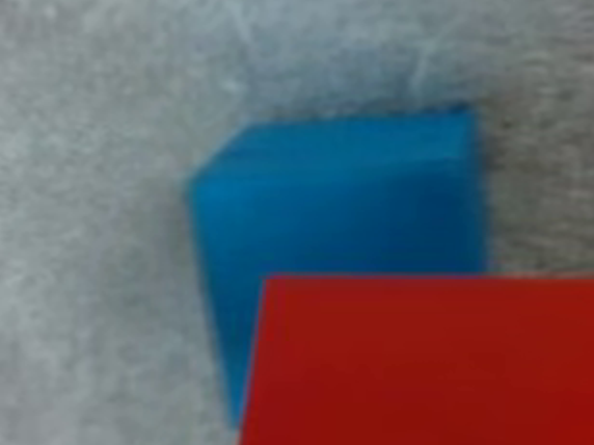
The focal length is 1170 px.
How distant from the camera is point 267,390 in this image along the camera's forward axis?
0.11 m

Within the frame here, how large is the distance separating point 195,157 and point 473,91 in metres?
0.05

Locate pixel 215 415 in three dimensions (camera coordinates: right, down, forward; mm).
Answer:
(-15, 36, 219)

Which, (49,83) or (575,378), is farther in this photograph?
(49,83)

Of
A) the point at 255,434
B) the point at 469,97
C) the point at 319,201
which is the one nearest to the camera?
the point at 255,434

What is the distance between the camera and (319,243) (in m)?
0.17

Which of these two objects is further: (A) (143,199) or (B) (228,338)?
(A) (143,199)

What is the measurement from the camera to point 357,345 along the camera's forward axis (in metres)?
0.11

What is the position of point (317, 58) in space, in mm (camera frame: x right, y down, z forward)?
(3, -27, 198)

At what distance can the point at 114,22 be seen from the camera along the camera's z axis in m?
0.20

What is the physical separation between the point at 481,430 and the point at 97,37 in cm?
12.2

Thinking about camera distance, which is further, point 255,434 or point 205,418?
point 205,418

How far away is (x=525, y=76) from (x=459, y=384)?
9.6 cm

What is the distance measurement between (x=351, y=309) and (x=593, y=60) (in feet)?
0.30

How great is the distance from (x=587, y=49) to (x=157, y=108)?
0.07 m

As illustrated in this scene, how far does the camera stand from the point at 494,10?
0.19m

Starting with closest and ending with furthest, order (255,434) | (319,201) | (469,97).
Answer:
(255,434), (319,201), (469,97)

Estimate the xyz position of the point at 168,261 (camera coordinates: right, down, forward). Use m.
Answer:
(-0.023, 0.007, 0.212)

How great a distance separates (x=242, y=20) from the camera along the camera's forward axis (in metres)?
0.20

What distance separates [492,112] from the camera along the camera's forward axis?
196 mm

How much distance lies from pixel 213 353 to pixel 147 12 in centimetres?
6.2

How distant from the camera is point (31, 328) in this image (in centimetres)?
22.0

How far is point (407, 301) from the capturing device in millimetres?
119
